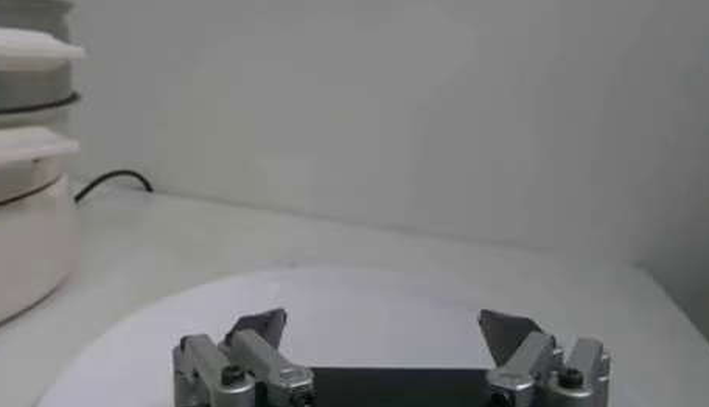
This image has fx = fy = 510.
Looking through the camera, the spot at pixel (x=87, y=100) is about 26.7 inches away.
The range from the camera to the spot at pixel (x=167, y=8) is 24.3 inches.
Between the spot at pixel (x=216, y=395) and the spot at pixel (x=286, y=30), the one closer to the camera is the spot at pixel (x=216, y=395).
